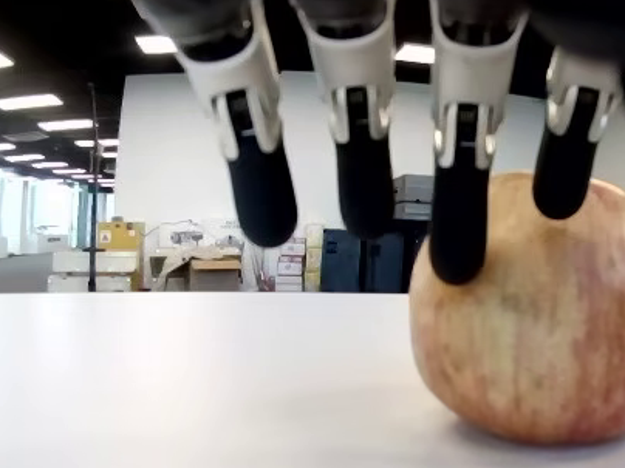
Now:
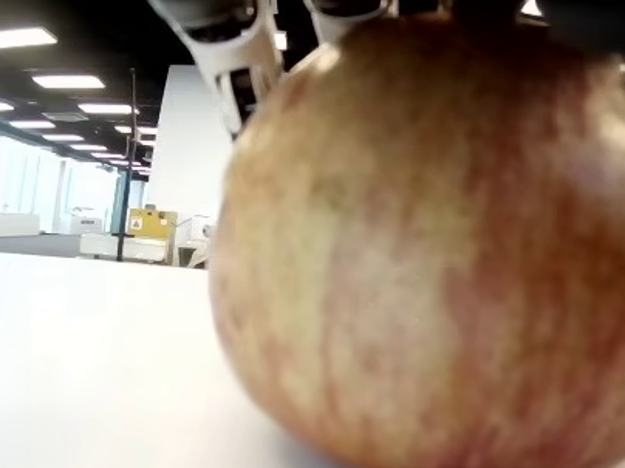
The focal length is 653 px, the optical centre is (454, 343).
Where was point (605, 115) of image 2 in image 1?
out of view
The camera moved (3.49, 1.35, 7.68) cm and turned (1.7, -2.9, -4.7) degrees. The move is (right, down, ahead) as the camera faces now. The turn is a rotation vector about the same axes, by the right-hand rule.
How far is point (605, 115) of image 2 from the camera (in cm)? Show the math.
In image 1: out of view, so can't triangulate
Depth ≈ 7.2 cm
